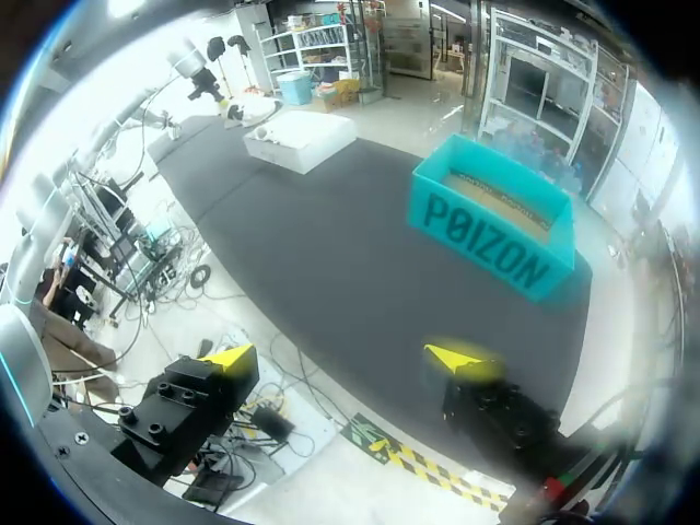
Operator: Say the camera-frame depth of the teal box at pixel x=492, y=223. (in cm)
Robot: It's 37.9 centimetres away.
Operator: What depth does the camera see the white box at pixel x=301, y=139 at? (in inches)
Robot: About 27.5 inches from the camera.
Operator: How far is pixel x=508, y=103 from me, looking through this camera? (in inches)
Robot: Roughly 61.4 inches.
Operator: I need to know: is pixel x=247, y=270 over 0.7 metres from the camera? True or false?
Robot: False.
